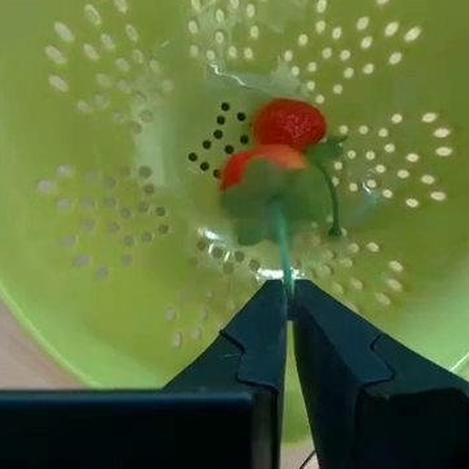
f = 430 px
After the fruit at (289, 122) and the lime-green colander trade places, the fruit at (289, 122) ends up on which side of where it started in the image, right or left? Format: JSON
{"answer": "left"}
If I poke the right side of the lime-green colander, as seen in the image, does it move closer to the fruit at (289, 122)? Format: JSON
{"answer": "no"}
